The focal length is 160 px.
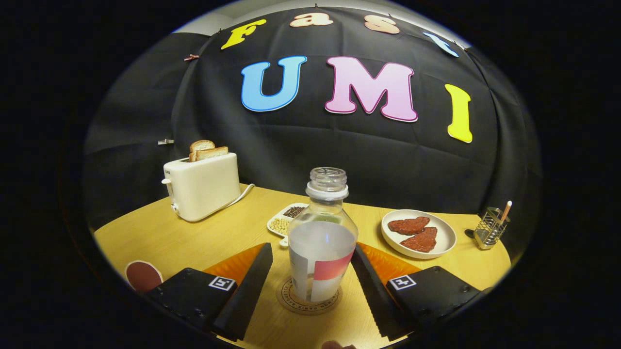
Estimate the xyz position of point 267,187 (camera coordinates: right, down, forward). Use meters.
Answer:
(-0.200, 0.033, 0.642)

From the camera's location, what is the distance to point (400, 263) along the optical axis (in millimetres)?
94

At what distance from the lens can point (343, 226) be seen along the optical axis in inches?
4.39

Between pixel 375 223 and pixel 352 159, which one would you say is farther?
pixel 352 159

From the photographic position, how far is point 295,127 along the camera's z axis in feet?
1.793

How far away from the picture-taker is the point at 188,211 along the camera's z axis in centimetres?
28.7

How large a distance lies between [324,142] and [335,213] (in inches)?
18.30

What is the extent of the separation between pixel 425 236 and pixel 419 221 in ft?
0.242

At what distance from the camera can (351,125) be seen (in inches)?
19.92

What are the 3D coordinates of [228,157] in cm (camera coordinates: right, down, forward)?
(-23.8, -7.5, 39.0)

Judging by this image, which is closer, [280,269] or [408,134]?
[280,269]

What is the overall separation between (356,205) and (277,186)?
1.085ft

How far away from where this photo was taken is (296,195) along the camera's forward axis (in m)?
0.519

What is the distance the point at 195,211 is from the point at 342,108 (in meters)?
0.571

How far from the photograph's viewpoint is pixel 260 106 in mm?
549

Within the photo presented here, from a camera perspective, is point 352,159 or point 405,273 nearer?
point 405,273

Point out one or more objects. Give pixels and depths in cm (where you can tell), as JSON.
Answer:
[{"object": "square black-and-white marker", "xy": [222, 283], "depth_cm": 6.2}, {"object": "bottle", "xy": [321, 242], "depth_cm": 10.4}, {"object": "coaster", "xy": [309, 309]}]

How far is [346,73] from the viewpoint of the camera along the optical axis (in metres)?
0.448
